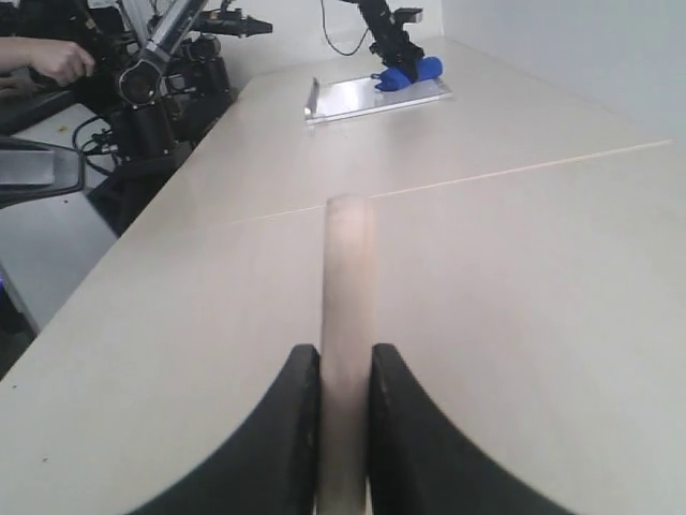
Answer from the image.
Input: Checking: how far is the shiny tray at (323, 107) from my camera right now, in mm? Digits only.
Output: 1180
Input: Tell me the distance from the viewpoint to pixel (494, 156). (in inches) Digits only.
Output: 28.3
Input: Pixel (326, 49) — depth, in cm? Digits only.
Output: 190.3
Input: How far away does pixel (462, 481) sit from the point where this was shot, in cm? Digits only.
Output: 6.9
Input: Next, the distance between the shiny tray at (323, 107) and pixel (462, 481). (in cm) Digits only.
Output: 115.8
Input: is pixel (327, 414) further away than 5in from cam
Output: no
